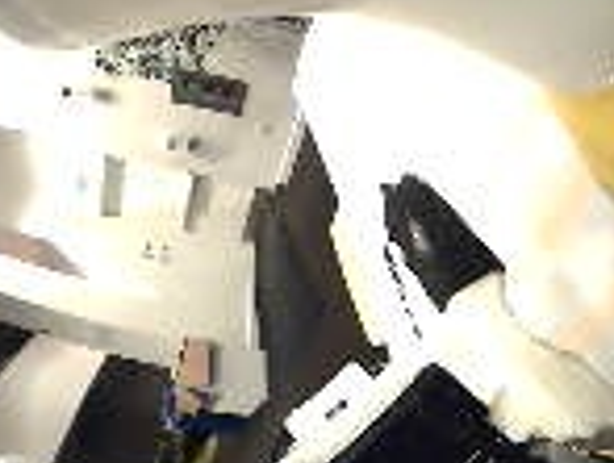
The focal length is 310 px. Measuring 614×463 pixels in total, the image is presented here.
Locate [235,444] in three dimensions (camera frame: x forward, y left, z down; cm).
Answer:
(270.7, 56.8, 209.4)

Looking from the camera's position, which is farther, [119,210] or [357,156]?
[119,210]

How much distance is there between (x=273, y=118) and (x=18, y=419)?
14.939ft

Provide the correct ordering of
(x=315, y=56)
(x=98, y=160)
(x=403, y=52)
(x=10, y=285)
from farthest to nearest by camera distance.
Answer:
(x=98, y=160) > (x=10, y=285) > (x=315, y=56) > (x=403, y=52)

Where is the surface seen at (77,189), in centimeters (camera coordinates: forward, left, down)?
(308.0, 271.1, -48.4)

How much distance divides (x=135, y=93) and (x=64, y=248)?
2375 mm

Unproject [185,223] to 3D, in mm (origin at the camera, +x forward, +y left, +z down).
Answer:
(3742, 1497, -95)

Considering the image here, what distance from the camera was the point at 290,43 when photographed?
8.862 feet

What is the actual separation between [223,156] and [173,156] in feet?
1.740

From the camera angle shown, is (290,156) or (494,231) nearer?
(494,231)

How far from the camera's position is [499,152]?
0.765ft

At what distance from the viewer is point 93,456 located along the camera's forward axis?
8.563ft

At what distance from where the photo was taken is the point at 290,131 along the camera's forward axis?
10.253ft

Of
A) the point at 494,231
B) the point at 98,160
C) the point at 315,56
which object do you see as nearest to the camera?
the point at 494,231

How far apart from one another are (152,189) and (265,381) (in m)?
2.501

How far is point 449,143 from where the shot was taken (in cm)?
29.0

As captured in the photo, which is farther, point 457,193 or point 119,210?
point 119,210

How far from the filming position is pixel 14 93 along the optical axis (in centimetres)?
216.3

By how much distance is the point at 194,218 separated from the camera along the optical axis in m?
3.737

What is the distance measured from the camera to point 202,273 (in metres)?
3.693

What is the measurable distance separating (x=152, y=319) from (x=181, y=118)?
1.985 meters

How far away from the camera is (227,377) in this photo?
2463 mm

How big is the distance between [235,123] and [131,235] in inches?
79.08
